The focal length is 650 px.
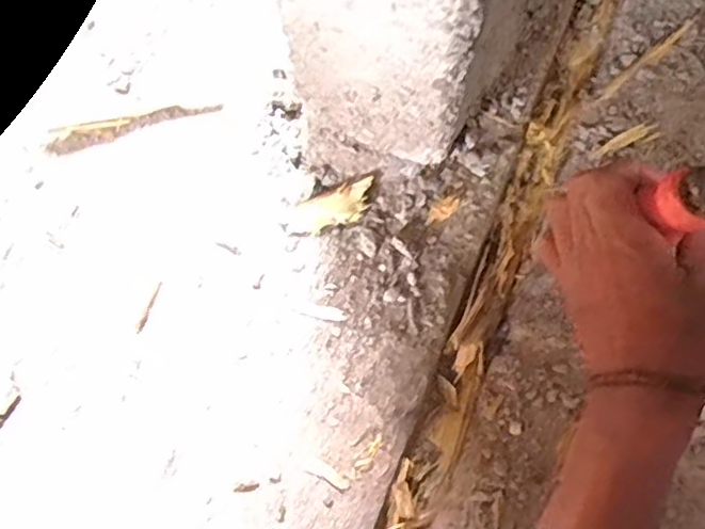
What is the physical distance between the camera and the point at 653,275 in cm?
32.0

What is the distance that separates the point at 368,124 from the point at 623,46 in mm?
255

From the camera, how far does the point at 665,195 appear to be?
0.316 meters

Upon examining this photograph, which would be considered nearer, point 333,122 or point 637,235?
point 637,235

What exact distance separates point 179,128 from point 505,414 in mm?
334

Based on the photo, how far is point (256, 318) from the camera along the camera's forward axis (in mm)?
474

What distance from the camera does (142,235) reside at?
494 mm

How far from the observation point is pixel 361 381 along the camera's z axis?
0.456 metres

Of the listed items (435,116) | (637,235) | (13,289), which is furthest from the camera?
(13,289)

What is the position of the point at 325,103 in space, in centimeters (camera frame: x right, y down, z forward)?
(-1.7, -10.5, 42.3)

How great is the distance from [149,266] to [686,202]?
0.360 meters

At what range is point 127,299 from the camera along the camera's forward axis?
480 mm

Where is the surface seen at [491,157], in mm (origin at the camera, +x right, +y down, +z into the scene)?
(106, -82, 493)

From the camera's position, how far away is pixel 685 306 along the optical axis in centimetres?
32.0

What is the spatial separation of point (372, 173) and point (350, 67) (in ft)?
0.388

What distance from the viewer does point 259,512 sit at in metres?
0.437

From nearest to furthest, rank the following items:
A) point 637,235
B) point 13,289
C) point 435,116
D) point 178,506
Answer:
1. point 637,235
2. point 435,116
3. point 178,506
4. point 13,289

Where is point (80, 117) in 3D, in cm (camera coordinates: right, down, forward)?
(-21.7, -11.7, 51.7)

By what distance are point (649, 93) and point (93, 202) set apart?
0.452 meters

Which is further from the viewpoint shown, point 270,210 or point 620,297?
point 270,210

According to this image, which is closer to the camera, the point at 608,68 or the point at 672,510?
the point at 672,510

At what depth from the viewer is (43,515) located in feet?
1.470

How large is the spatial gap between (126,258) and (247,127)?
5.48 inches
